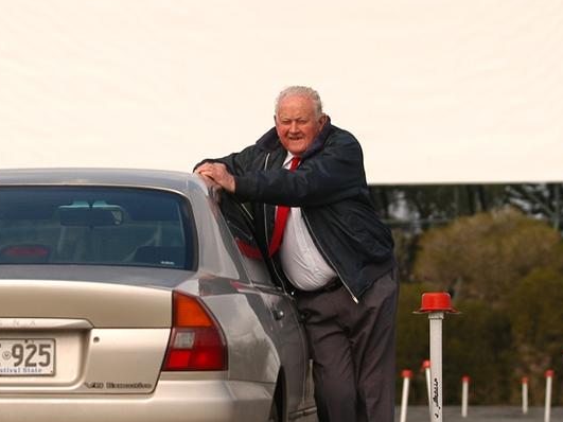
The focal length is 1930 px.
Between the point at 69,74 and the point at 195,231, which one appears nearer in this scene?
the point at 195,231

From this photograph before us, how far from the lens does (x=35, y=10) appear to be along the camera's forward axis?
38.9 metres

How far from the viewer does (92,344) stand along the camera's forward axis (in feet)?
19.5

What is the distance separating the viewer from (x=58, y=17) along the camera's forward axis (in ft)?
127

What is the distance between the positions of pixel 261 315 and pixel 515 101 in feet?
105

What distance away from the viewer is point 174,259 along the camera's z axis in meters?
6.49

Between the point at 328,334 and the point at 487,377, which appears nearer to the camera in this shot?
the point at 328,334

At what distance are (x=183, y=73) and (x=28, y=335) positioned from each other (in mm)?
32420

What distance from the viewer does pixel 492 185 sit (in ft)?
137

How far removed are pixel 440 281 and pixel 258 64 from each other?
6.70 m

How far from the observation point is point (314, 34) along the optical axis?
3816 centimetres

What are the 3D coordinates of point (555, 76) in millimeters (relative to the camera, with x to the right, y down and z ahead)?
(5390, -2647, 38298)

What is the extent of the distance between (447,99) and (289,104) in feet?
101

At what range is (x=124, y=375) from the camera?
5.94m

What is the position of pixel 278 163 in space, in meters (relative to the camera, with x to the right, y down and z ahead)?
(-0.01, -0.19, 7.82)

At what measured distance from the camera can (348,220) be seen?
24.5 feet

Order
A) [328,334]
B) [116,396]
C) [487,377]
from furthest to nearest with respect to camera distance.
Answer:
[487,377] > [328,334] > [116,396]

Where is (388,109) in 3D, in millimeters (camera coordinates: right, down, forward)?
(2115, -2002, 38273)

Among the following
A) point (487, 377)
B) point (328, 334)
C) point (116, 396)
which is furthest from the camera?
point (487, 377)

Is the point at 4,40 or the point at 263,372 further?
the point at 4,40

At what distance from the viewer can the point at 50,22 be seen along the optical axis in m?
38.8

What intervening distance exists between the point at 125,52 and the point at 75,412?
108ft

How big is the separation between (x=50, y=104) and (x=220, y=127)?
11.5 feet
